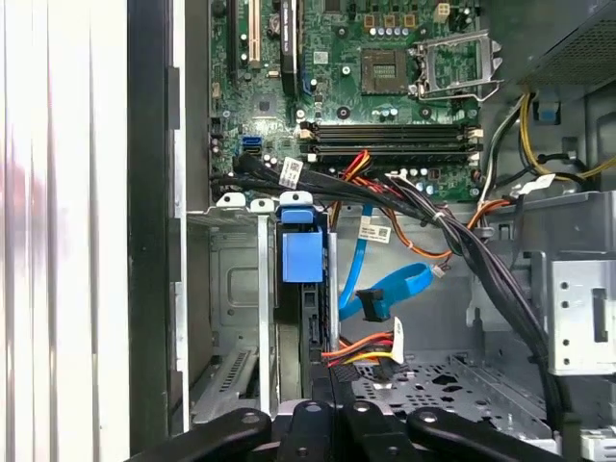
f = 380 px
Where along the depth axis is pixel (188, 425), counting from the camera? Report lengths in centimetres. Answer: 19.0 centimetres
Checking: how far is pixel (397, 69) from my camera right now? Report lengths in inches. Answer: 13.6 inches
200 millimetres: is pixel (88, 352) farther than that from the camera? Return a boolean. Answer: true
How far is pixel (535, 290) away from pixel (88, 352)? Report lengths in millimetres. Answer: 416 millimetres
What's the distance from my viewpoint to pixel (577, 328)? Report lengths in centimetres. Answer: 20.0 centimetres
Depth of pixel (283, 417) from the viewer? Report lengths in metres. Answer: 0.113 metres
